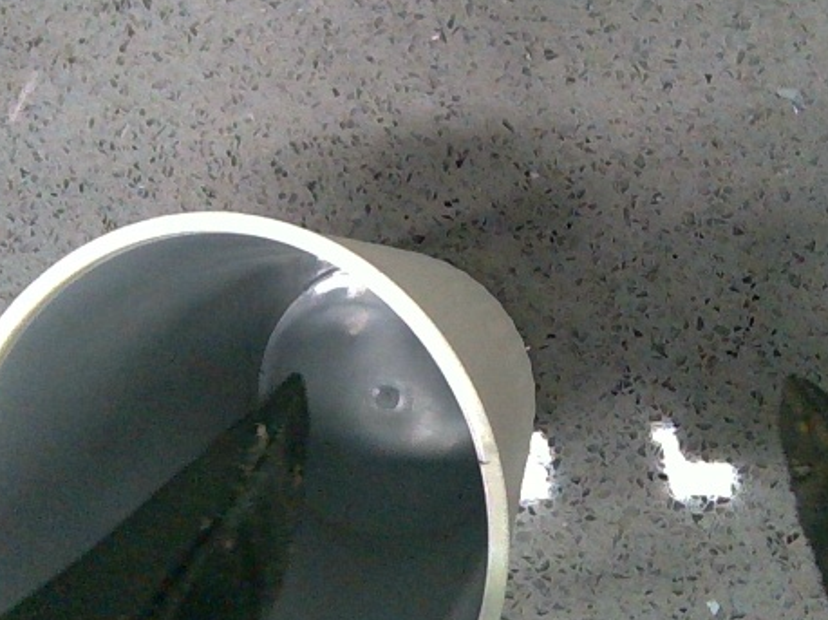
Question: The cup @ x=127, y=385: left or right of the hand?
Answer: That's left.

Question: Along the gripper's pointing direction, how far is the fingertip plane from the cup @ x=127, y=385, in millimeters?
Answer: 22 millimeters more.

